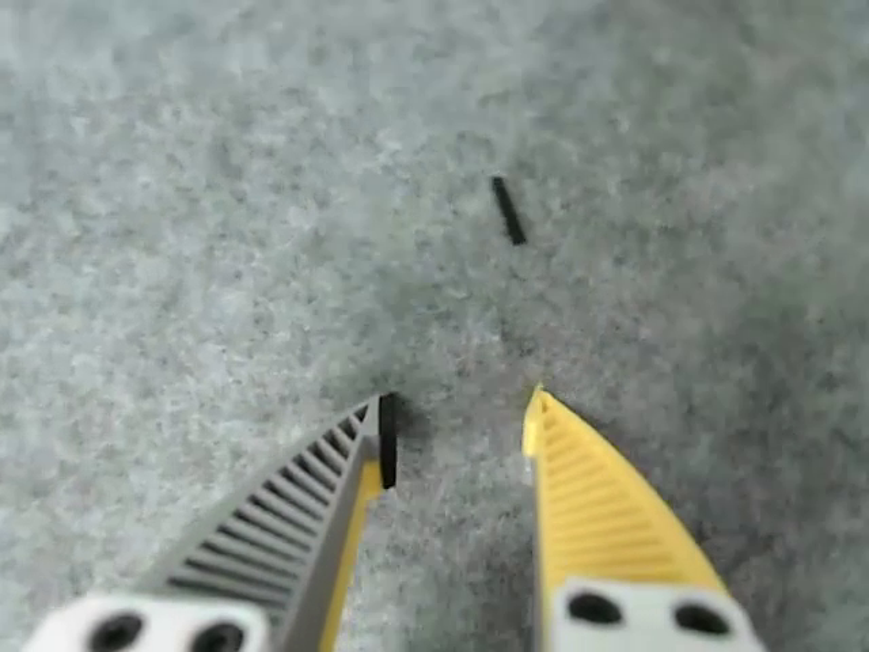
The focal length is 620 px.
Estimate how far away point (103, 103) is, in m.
0.103
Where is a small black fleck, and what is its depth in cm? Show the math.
Location: (505, 209)
Edges: (496, 176), (519, 244)
Size in the image = √((519 − 496)² + (244 − 176)²) = 72 px
Physical size ≈ 1.2 cm
Distance = focal length × physical size / size in the image = 620 × 1.2 / 72 = 10.3 cm
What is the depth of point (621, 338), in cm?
11.3
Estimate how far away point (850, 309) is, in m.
0.111
